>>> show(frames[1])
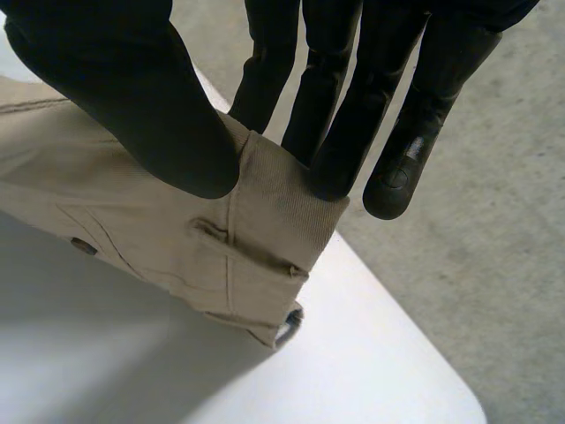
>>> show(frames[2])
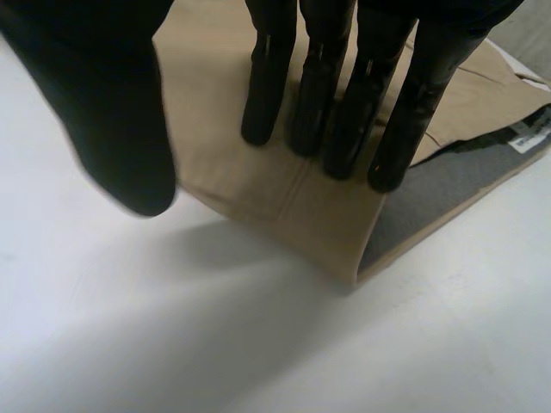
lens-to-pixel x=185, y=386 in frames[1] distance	30.8cm
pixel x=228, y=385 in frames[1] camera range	33.6cm
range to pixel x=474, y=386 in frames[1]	67.1cm
